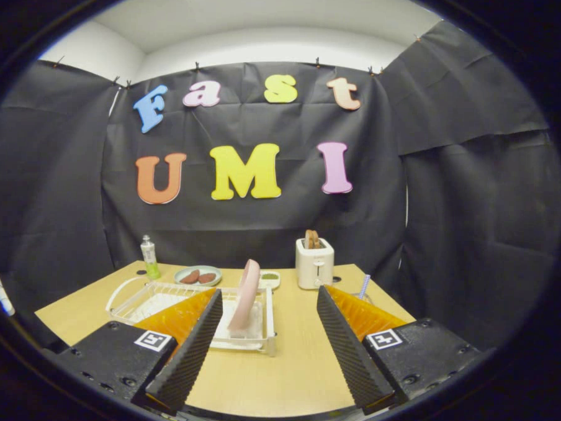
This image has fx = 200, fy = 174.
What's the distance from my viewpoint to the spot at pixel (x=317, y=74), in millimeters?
978

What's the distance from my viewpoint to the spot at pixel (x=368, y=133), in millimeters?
983

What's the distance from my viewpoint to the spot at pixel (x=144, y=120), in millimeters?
862

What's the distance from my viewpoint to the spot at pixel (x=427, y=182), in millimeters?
789

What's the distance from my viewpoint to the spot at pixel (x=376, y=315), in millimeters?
92

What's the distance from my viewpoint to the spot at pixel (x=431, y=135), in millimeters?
692

